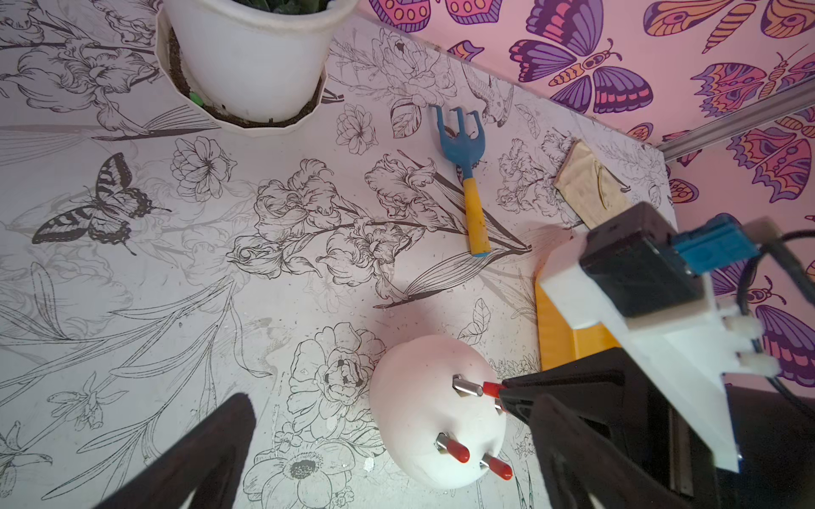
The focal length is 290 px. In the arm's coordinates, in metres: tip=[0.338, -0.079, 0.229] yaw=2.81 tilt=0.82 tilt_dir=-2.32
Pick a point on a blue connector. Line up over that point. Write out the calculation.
Blue connector: pixel (717, 244)
Going straight down, the gripper lands at: (307, 358)
Error right in the image ≈ 0.094 m
Error up in the image ≈ 0.050 m
Image right, in the arm's axes = (cos(yaw), sin(yaw)) = (cos(2.81), sin(2.81)) = (-0.946, 0.326)
Image up, in the arm's axes = (-sin(yaw), cos(yaw)) = (-0.326, -0.946)
Move = error right × image right + error up × image up = 0.094 × (-0.946, 0.326) + 0.050 × (-0.326, -0.946) = (-0.105, -0.017) m
Target = tip + move = (0.338, -0.079) + (-0.105, -0.017) = (0.233, -0.096) m
Length of the move = √((-0.105)² + (-0.017)²) = 0.106 m
Already lined up (within 0.02 m)? 0.106 ≥ 0.02, so no
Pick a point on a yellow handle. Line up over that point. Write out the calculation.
Yellow handle: pixel (476, 223)
Going straight down, the gripper lands at: (307, 358)
Error right in the image ≈ 0.206 m
Error up in the image ≈ 0.155 m
Image right, in the arm's axes = (cos(yaw), sin(yaw)) = (cos(2.81), sin(2.81)) = (-0.946, 0.326)
Image up, in the arm's axes = (-sin(yaw), cos(yaw)) = (-0.326, -0.946)
Move = error right × image right + error up × image up = 0.206 × (-0.946, 0.326) + 0.155 × (-0.326, -0.946) = (-0.245, -0.079) m
Target = tip + move = (0.338, -0.079) + (-0.245, -0.079) = (0.093, -0.158) m
Length of the move = √((-0.245)² + (-0.079)²) = 0.257 m
Already lined up (within 0.02 m)? 0.257 ≥ 0.02, so no
